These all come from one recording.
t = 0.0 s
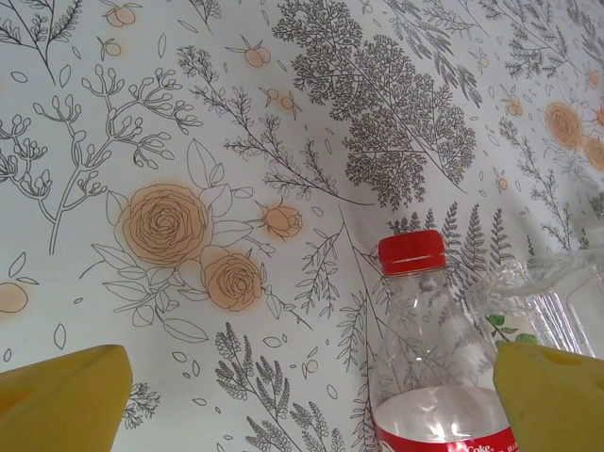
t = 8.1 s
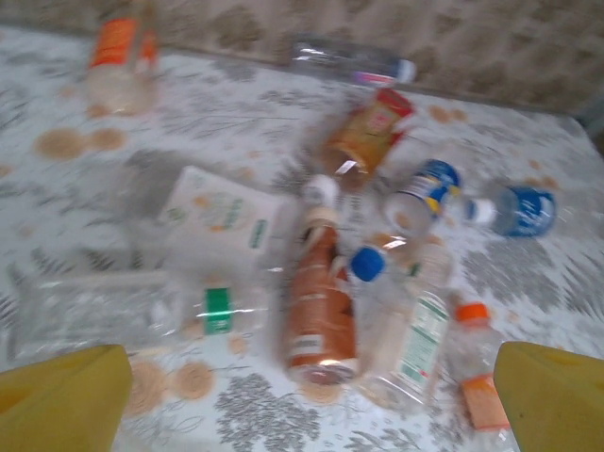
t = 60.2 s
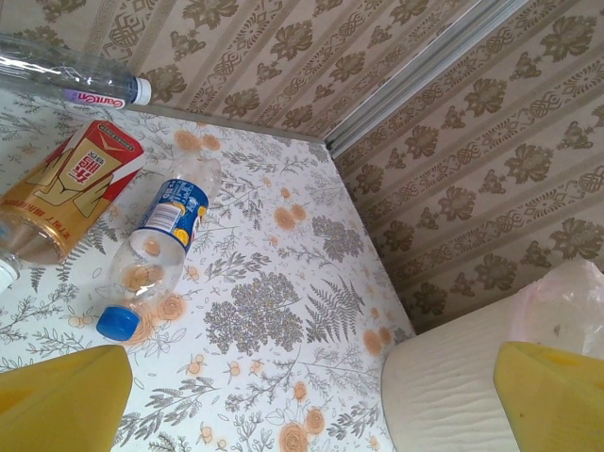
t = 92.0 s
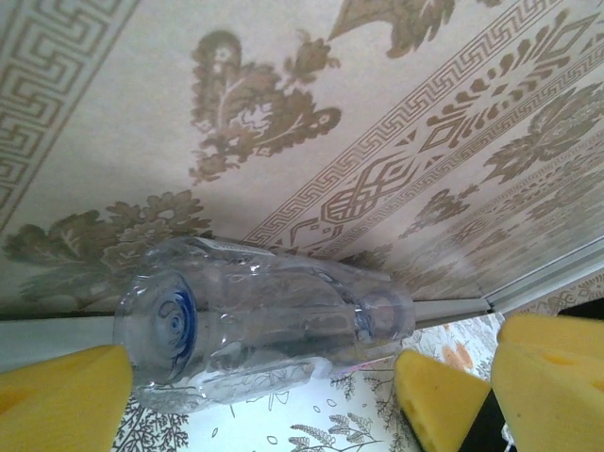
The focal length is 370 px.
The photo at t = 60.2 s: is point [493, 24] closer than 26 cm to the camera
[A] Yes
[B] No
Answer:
B
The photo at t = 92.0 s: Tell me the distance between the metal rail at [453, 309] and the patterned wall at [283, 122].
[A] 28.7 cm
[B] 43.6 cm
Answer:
B
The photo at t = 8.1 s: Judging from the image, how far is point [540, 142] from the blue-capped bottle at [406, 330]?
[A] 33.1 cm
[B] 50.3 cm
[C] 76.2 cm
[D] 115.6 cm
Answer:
B
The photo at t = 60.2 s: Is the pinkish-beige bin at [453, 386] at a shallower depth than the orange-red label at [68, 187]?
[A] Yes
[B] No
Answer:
B
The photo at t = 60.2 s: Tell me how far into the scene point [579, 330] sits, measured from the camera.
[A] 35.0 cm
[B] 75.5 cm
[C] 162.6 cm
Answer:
A
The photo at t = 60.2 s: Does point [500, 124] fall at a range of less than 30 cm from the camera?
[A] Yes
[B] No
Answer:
B
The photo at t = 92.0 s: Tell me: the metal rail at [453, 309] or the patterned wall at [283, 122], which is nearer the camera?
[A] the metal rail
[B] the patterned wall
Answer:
B
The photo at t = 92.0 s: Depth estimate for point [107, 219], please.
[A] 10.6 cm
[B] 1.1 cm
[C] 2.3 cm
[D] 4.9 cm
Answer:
A
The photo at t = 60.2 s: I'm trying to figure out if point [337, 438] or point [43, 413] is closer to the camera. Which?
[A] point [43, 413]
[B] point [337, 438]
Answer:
A
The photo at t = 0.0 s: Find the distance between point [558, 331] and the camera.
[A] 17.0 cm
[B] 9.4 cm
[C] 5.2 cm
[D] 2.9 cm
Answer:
A
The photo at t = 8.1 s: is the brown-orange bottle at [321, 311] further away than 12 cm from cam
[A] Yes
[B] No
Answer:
A
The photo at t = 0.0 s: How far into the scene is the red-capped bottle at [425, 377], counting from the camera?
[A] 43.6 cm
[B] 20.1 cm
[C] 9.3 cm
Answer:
B
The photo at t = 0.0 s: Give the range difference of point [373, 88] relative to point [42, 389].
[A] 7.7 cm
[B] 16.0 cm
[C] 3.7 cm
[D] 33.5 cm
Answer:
B
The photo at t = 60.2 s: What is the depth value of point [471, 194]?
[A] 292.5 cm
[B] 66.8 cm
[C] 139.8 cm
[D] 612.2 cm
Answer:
B
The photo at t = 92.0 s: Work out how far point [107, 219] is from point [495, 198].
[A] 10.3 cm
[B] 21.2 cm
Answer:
B
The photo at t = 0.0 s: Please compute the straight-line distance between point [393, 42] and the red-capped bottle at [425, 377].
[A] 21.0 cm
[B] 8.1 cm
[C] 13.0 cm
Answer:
A
